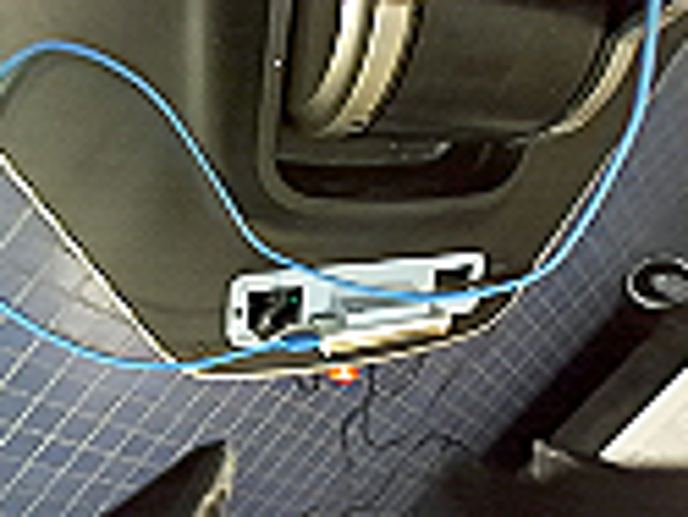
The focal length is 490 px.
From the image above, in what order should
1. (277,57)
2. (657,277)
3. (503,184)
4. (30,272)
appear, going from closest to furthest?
(277,57)
(503,184)
(30,272)
(657,277)

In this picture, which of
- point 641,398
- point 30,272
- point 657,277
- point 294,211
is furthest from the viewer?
point 657,277

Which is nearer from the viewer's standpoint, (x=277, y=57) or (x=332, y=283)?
(x=277, y=57)

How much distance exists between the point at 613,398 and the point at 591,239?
1.055 feet

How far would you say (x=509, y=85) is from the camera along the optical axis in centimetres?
25.3

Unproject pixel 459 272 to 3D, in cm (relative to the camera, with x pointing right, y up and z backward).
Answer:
(9.0, -1.1, -39.9)

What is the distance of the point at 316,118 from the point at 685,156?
44.99 inches

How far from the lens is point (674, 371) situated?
38.46 inches

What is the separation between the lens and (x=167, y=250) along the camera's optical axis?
27.7 centimetres

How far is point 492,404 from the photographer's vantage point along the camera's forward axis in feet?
3.817

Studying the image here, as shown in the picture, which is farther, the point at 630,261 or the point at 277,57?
the point at 630,261

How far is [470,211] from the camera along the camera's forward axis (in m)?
0.382

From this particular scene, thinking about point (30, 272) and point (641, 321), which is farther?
point (641, 321)

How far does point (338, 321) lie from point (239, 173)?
0.123m

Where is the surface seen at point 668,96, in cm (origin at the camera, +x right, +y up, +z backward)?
(60.9, 30.6, -99.6)

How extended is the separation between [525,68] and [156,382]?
62.6cm

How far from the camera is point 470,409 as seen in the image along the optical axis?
3.693 feet

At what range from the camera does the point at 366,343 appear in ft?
1.114

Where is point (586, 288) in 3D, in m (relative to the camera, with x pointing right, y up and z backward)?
(0.533, -0.068, -1.144)

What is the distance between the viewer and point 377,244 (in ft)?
1.145

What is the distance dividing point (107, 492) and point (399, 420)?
56.1cm

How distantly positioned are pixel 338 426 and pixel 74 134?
801 millimetres

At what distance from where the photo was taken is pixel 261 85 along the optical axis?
248mm
